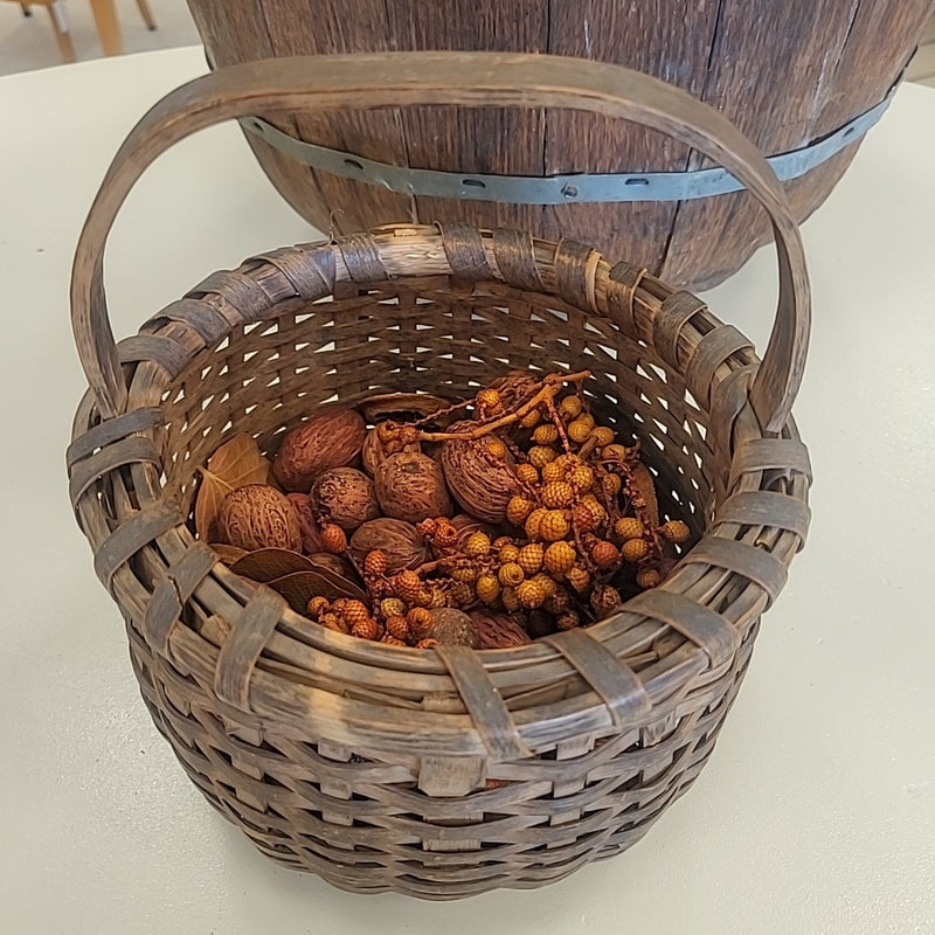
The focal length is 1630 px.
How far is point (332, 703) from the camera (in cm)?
47.6
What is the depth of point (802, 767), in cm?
63.6
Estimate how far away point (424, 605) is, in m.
0.601
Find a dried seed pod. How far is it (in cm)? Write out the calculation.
Location: (318, 448)
Endpoints: (276, 477), (362, 417)
Apparent size = √((362 − 276)² + (477 − 417)²) = 105 px
True size ≈ 4.3 cm
Depth = focal length × true size ÷ apparent size = 1630 × 4.3 ÷ 105 = 66.8 cm
